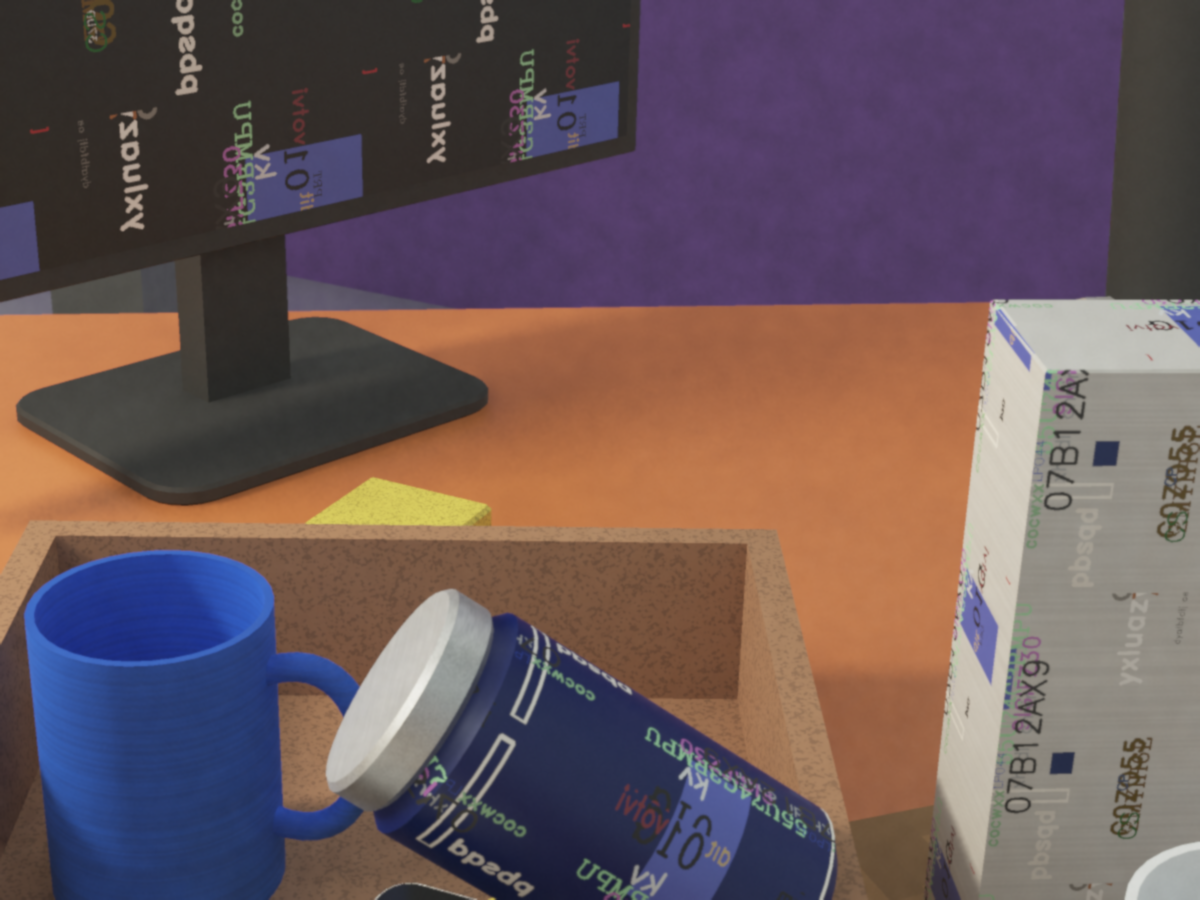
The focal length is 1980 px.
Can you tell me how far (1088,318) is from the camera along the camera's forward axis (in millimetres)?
596

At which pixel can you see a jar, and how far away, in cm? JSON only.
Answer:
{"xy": [561, 775], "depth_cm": 53.6}

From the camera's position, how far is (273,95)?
103.3cm

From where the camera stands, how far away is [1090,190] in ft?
9.909

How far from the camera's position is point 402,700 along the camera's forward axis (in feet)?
1.746

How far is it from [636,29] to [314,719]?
22.41 inches

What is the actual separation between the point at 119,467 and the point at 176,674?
15.50 inches

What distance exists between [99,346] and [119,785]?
1.913 ft

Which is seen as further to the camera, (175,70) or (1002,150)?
(1002,150)

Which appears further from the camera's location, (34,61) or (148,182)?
(148,182)

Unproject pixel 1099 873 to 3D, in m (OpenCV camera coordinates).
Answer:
(0.159, 0.134, 0.628)

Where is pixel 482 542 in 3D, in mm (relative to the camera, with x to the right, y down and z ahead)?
(-47, 37, 786)

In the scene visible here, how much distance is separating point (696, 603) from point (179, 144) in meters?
0.389

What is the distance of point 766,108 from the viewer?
3.208 meters

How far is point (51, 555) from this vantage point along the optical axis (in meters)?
0.773

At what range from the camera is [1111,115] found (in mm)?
2966

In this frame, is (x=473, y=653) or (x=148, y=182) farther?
(x=148, y=182)

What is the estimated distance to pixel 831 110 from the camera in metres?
3.160
